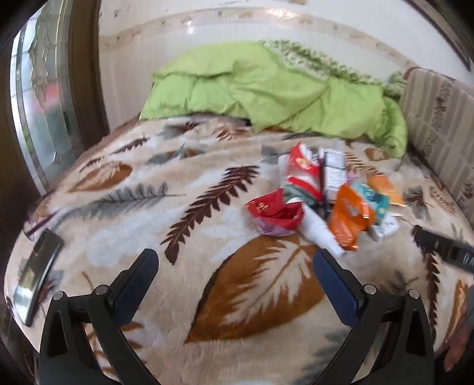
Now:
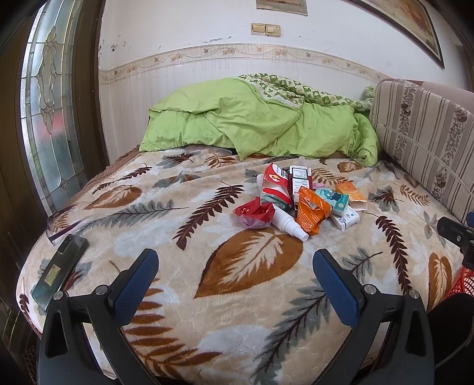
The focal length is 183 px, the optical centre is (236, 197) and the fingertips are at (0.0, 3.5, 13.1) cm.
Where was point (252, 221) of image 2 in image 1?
[273, 226]
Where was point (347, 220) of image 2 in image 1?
[385, 230]
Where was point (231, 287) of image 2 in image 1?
[237, 330]
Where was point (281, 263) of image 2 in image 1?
[308, 294]
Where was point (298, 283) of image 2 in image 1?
[327, 326]
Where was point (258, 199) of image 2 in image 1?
[280, 192]
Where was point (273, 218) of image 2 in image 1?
[301, 224]
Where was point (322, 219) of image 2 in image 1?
[363, 230]
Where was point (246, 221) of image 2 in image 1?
[263, 225]
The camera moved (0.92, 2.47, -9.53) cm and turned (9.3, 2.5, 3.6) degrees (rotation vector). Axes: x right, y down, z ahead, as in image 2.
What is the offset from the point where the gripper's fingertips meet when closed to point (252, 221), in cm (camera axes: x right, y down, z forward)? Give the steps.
Same point in image 1: (273, 226)
Lens distortion: small
Without the rotation = (273, 226) rotated by (-9.3, -2.5, -3.6) degrees = (269, 255)
Disparity in y = 255 - 221 = 34 px
Pixels from centre = 255 - 197 = 58 px
Depth = (focal length * move down - pixels from centre * move ahead) / disparity = (183 * 2.47 - 58 * (-9.53)) / 34 = (452.01 - (-552.74)) / 34 = 1004.75 / 34 = 29.6 cm
Right of the camera = (x - centre x) * depth / focal length = (252 - 236) * 29.6 / 183 = 2.6 cm
Down from the camera = (y - centre y) * depth / focal length = (221 - 197) * 29.6 / 183 = 3.9 cm
From the fingertips = (right, down, depth) - fingertips = (2.6, 3.9, 29.6) - (0.0, 3.5, 13.1) = (2.6, 0.4, 16.5) cm
Between the fingers? no
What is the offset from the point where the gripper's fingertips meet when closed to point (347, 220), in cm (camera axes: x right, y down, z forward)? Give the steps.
Same point in image 1: (385, 230)
Lens distortion: too large to triangulate
Depth by eye ~ 29.6 cm
Right of the camera ~ 20.9 cm
Down from the camera ~ 4.4 cm
From the fingertips = (right, down, depth) - fingertips = (20.9, 4.4, 29.6) - (0.0, 3.5, 13.1) = (20.9, 0.9, 16.5) cm
Between the fingers? no
